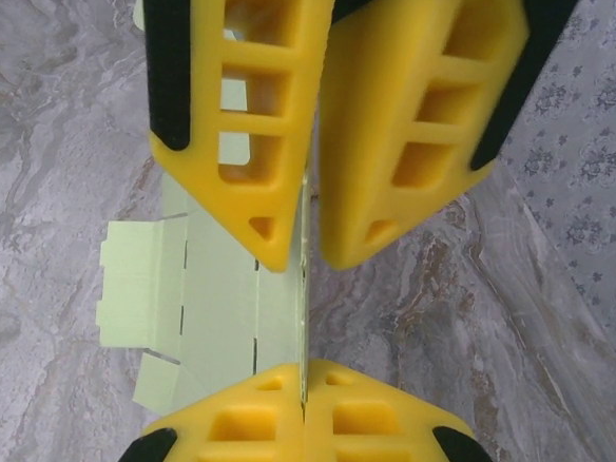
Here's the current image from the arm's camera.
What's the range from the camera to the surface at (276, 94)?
70 millimetres

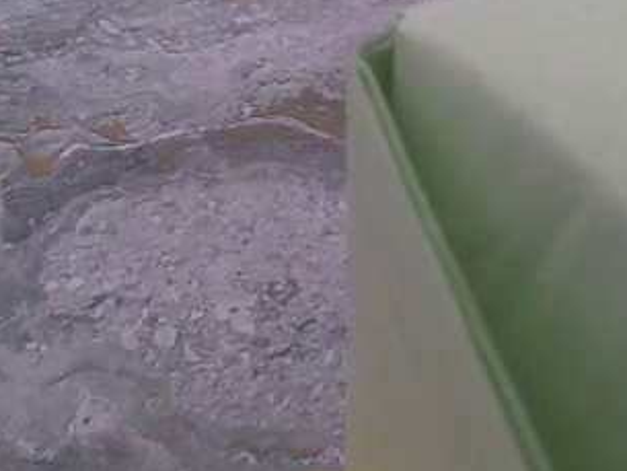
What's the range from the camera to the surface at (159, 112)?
169 millimetres

